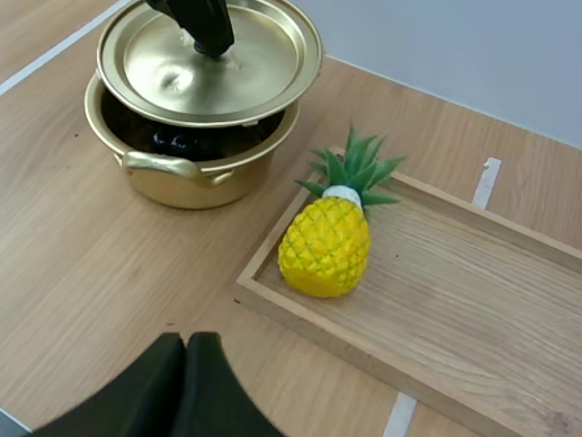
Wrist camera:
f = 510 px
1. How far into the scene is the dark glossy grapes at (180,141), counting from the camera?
About 36.3 centimeters
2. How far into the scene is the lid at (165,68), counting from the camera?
About 36.4 centimeters
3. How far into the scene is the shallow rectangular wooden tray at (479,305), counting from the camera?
About 37.6 centimeters
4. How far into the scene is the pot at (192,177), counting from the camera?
About 32.8 centimeters
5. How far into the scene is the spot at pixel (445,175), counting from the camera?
About 46.5 centimeters
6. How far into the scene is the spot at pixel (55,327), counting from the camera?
About 33.6 centimeters
